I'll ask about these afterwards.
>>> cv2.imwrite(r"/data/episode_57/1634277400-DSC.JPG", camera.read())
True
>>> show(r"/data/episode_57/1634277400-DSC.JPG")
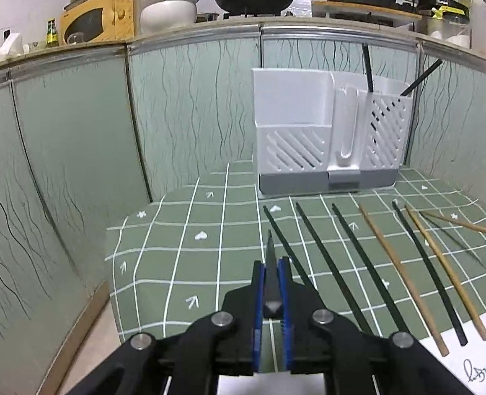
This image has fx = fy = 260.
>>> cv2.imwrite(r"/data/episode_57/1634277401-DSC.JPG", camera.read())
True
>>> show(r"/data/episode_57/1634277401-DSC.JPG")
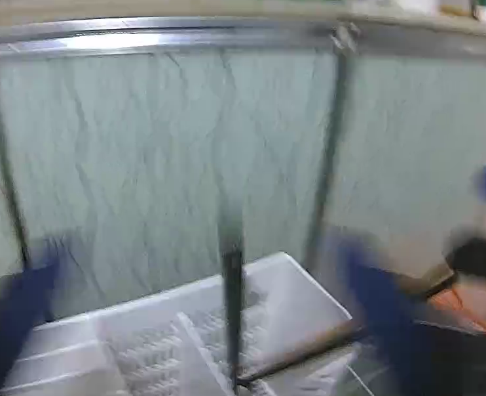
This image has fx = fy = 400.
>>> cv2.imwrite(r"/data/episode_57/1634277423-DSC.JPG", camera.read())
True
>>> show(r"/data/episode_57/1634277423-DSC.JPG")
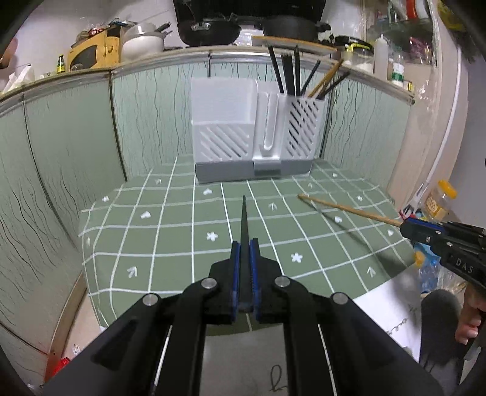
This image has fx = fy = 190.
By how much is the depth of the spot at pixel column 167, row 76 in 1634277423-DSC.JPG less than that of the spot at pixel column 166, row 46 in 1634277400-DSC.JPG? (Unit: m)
0.131 m
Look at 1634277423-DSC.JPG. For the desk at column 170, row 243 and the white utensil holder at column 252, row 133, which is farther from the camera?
the white utensil holder
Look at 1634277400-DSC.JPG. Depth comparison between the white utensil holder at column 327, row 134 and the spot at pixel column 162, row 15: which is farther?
the spot at pixel column 162, row 15
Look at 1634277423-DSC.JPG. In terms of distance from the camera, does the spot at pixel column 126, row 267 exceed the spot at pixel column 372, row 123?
no
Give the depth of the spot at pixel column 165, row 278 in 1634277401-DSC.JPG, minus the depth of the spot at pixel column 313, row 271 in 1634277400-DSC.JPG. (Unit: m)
0.373 m
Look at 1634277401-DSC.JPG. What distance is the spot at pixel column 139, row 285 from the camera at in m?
~0.622 m
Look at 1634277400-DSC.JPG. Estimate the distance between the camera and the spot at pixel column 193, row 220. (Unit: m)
~0.344 m
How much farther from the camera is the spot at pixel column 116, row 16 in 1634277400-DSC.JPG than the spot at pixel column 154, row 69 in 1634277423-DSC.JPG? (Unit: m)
0.266 m
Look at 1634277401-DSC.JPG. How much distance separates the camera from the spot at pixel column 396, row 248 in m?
~0.727 m
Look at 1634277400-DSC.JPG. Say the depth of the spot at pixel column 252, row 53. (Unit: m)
~0.639 m
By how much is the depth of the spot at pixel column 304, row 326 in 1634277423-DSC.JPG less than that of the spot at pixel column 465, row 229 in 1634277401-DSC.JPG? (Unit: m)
0.731 m
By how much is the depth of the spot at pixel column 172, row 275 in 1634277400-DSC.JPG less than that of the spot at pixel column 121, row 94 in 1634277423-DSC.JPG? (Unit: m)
0.306 m
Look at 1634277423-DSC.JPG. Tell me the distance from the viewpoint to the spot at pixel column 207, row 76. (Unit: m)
~0.546 m
